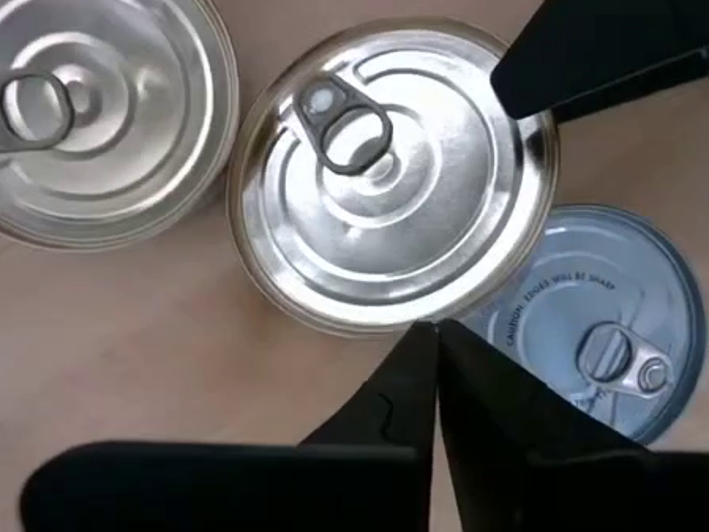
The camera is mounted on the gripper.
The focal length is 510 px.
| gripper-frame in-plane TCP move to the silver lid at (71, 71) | 9.0 centimeters left / 5.5 centimeters up |
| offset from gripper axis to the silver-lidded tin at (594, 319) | 6.5 centimeters right / 2.4 centimeters down |
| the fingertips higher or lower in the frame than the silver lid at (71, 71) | lower |
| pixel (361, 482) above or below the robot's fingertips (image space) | below |
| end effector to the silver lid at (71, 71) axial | 4.6 centimeters |
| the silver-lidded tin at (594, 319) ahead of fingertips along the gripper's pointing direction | 5.8 centimeters |
